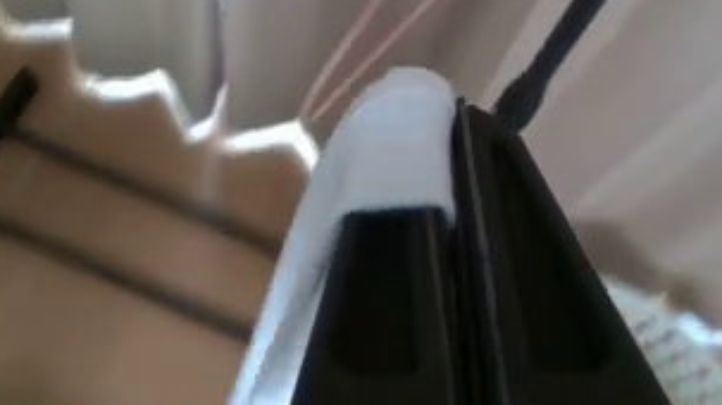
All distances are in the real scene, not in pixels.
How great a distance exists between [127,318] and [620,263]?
2.788ft

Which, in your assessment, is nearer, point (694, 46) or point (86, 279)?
point (694, 46)

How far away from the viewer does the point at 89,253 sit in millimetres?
1344

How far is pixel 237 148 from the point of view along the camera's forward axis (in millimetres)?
1476

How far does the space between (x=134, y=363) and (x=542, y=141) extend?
2.445 feet

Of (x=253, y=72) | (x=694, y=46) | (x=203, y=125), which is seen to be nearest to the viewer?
(x=694, y=46)

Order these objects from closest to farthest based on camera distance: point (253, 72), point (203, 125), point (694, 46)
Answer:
point (694, 46) → point (253, 72) → point (203, 125)

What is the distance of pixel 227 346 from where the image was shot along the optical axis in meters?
1.322

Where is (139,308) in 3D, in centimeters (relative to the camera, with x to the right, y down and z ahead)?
(-37.3, 17.8, 132.2)

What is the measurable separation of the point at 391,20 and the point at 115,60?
59.9 centimetres

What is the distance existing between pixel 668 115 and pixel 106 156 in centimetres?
97.0

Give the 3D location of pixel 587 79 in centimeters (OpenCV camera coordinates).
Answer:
(29.8, -16.1, 100.2)

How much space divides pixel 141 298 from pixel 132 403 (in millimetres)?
173

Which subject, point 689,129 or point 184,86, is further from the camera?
point 184,86

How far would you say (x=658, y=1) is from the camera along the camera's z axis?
84.5 cm

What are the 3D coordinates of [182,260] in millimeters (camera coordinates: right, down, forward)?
(-311, 102, 1368)

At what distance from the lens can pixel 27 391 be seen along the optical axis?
48.77 inches

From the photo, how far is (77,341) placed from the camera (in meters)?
1.283

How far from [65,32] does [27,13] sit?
0.082 metres

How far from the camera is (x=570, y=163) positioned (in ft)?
3.824

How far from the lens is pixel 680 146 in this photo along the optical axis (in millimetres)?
1021

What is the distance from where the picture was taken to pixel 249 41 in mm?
1174

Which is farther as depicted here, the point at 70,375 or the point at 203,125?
the point at 203,125
